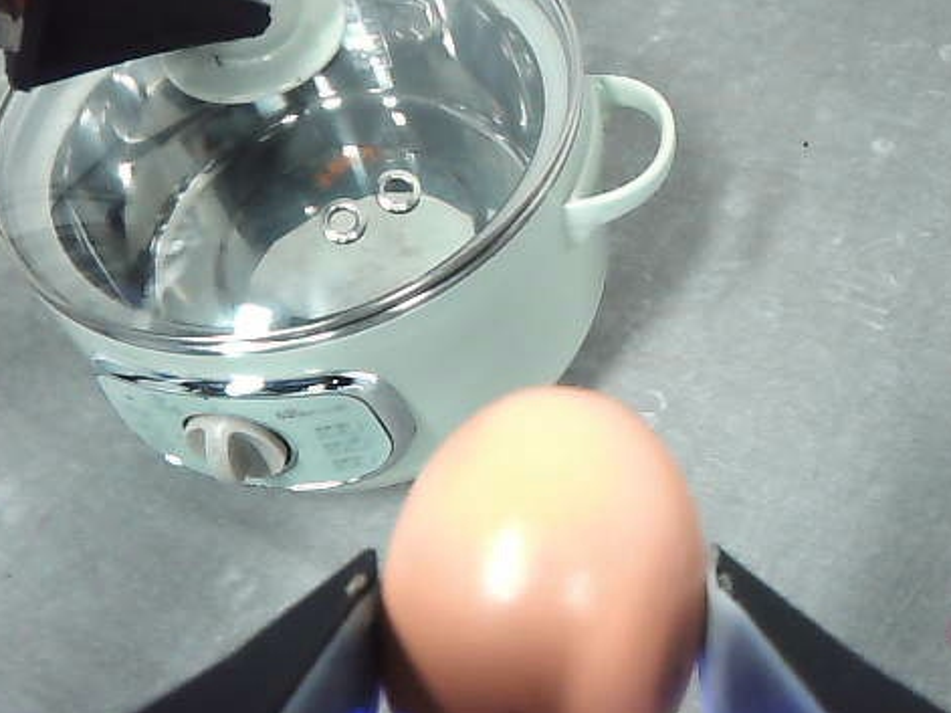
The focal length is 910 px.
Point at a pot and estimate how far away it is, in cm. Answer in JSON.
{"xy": [483, 350], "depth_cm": 35.0}
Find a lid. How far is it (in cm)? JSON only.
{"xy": [182, 196], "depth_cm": 45.6}
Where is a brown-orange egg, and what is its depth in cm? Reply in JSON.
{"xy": [546, 580], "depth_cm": 10.1}
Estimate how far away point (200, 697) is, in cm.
8.7
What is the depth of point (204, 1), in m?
0.301
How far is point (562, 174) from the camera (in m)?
0.340
